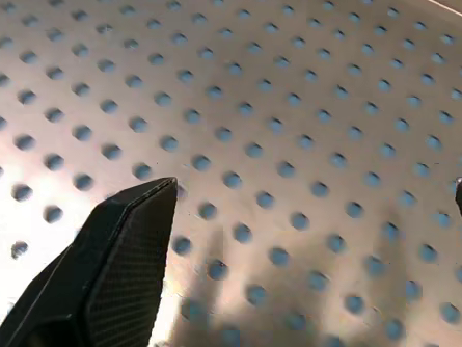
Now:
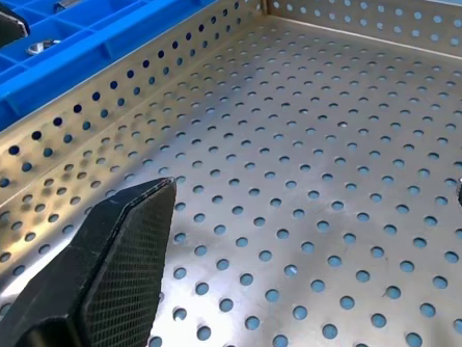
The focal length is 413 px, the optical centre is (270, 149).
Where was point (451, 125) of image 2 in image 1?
[223, 35]
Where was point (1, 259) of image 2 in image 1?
out of view
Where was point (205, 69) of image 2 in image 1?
out of view
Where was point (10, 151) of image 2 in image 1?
out of view
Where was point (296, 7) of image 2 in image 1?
out of view
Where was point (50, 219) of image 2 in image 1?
out of view
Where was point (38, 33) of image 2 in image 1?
out of view
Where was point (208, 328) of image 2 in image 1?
out of view
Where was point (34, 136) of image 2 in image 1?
out of view
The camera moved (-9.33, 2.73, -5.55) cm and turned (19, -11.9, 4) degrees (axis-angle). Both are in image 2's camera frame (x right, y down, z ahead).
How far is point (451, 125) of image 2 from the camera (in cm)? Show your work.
In image 1: (223, 35)
Lens distortion: small
With the camera's turn undone = (223, 35) rotated by (-19, 11.9, -4) degrees = (307, 176)
Parallax in x = 307 - 451 = -144 px
Pixels from centre = 307 - 270 = 37 px
Depth = (focal length · move right - pixels from centre · move ahead) / parallax = (413 · (-9.33) - 37 · (-5.55)) / (-144) = (-3853.29 - (-205.35)) / (-144) = -3647.94 / (-144) = 25.3 cm
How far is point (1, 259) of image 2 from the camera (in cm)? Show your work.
In image 1: out of view, so can't triangulate
Depth ≈ 21.6 cm
